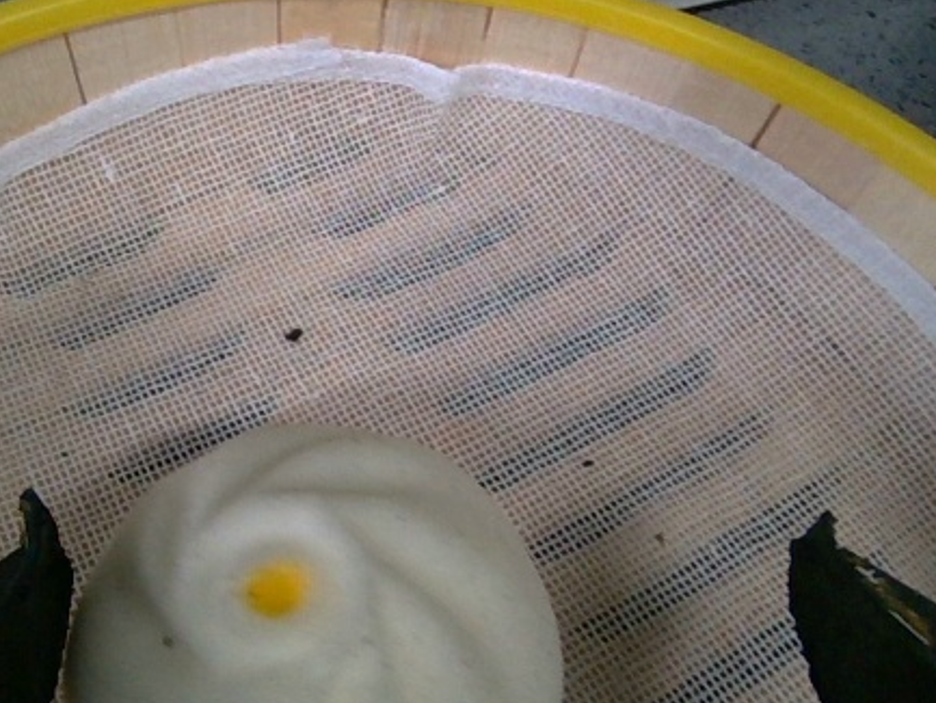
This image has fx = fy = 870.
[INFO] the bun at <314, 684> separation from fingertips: 23 mm
